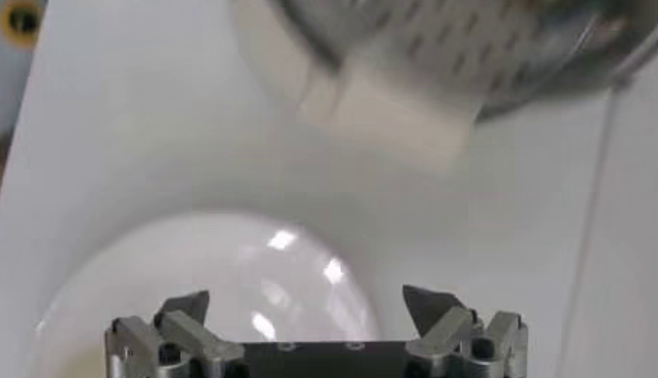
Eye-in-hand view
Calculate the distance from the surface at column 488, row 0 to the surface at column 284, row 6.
~5.9 inches
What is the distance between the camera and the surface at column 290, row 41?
~12.4 inches
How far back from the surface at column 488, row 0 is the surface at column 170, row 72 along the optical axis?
~2.9 inches
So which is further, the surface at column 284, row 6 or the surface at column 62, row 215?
the surface at column 62, row 215
